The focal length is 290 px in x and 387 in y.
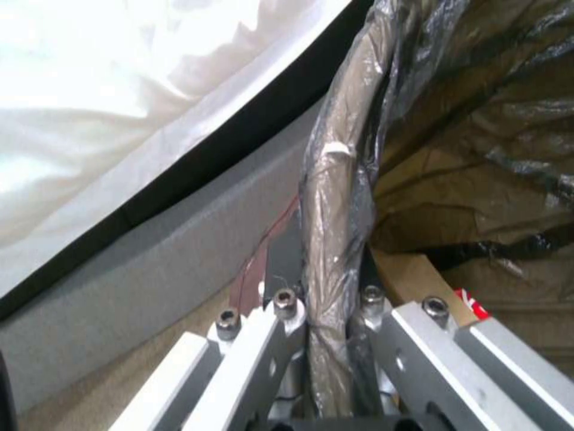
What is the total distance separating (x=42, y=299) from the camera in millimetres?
414

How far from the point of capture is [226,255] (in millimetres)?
570

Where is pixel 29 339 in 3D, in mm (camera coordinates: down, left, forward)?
(136, 379, 427)

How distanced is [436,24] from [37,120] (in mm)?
350

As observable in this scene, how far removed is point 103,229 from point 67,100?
0.177 meters

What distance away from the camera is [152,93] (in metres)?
0.348

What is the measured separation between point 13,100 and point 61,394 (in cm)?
41.9

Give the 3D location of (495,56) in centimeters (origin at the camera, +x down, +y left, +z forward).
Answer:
(-6.3, -11.0, 15.2)

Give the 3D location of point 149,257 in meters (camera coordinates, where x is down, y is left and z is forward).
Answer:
(0.049, 0.221, 0.472)

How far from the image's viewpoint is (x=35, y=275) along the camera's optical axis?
0.391m

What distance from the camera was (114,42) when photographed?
0.997 ft

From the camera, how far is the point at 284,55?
42.8cm

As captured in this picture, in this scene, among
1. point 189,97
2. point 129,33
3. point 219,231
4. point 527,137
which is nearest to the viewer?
point 527,137

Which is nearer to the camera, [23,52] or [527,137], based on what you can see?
[527,137]

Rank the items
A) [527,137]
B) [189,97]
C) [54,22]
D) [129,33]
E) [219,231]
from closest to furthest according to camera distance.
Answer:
1. [527,137]
2. [54,22]
3. [129,33]
4. [189,97]
5. [219,231]

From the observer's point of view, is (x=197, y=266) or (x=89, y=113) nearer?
(x=89, y=113)

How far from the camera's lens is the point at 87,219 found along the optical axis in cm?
36.0

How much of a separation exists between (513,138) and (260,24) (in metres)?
0.307

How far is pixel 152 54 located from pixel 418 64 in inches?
12.20

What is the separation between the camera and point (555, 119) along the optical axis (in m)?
0.185

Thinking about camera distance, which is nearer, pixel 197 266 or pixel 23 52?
pixel 23 52

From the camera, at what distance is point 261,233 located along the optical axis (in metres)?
0.604

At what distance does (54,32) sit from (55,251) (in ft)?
0.624
